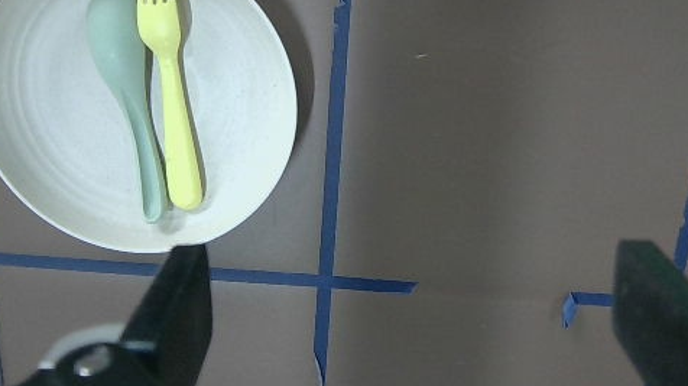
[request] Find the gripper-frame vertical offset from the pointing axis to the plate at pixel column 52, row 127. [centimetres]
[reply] Shift 3.8 centimetres down.
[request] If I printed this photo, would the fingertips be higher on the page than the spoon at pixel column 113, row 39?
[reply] No.
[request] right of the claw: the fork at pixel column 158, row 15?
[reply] no
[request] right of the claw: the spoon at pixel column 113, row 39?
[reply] no
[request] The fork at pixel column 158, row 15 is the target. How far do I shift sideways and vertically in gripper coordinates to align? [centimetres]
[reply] It's 13.7 centimetres left and 3.6 centimetres up in the gripper's frame.
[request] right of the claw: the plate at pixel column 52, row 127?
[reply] no
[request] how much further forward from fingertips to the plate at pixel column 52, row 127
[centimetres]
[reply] Estimated 26.5 centimetres.
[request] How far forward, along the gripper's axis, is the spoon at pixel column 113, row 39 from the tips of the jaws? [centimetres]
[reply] That'd be 25.0 centimetres.
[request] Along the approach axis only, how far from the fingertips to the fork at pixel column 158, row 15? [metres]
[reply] Close to 0.248 metres.
